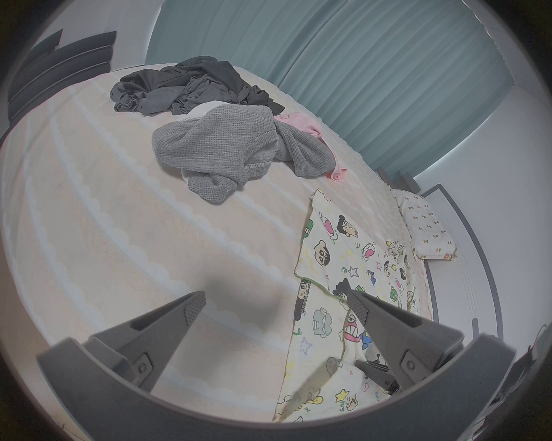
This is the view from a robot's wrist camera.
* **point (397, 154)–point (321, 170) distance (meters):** 1.551
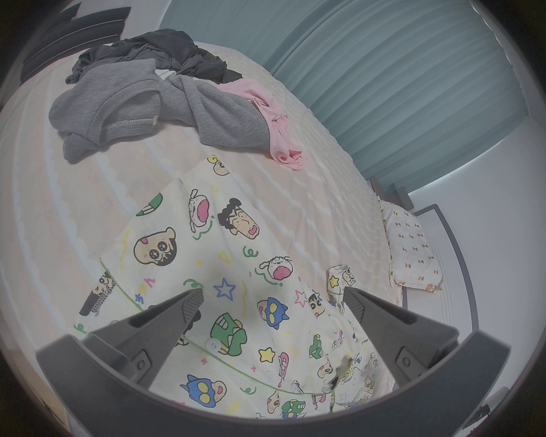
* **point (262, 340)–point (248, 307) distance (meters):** 0.049
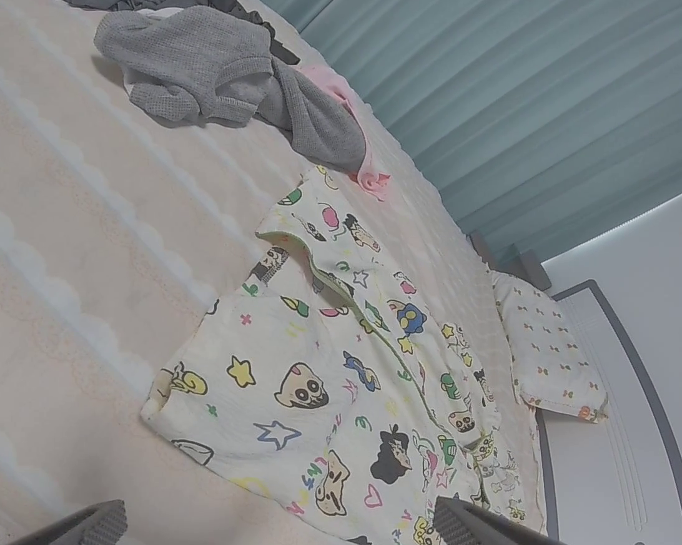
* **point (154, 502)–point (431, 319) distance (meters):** 0.411
